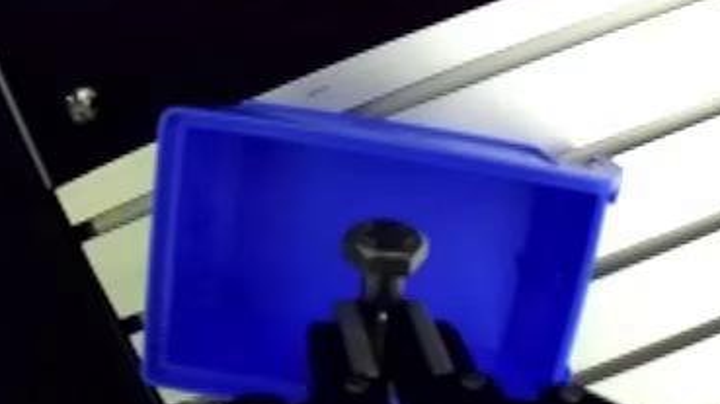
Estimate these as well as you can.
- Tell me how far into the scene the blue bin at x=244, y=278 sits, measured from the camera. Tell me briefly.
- 33.3 centimeters from the camera.
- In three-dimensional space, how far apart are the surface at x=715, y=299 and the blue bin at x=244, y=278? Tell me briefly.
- Around 22.2 centimeters.
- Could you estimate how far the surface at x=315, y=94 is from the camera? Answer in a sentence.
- It's roughly 31.3 centimeters from the lens.
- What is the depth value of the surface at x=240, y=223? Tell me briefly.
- 32.7 centimeters, roughly.
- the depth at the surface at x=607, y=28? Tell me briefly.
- Around 30.8 centimeters.
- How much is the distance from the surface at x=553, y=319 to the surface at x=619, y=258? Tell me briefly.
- Roughly 5.2 centimeters in a straight line.
